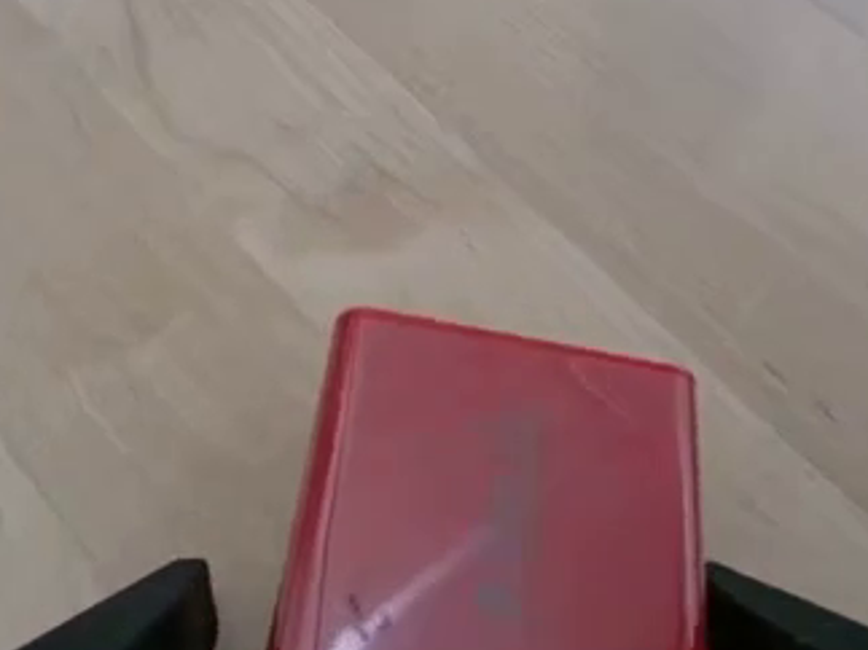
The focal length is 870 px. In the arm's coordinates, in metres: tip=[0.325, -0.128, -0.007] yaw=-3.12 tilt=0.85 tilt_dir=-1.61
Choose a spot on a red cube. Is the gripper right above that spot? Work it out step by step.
Red cube: pixel (485, 592)
Where the gripper would land: (437, 592)
Error right in the image ≈ 0.001 m
Error up in the image ≈ -0.009 m
Image right, in the arm's axes = (cos(yaw), sin(yaw)) = (cos(-3.12), sin(-3.12)) = (-1.000, -0.022)
Image up, in the arm's axes = (-sin(yaw), cos(yaw)) = (0.022, -1.000)
Move = error right × image right + error up × image up = 0.001 × (-1.000, -0.022) + (-0.009) × (0.022, -1.000) = (-0.001, 0.009) m
New position = tip + move = (0.325, -0.128) + (-0.001, 0.009) = (0.324, -0.119) m
Length of the move = √((-0.001)² + 0.009²) = 0.009 m
Lined up (within 0.02 m)? 0.009 < 0.02, so yes
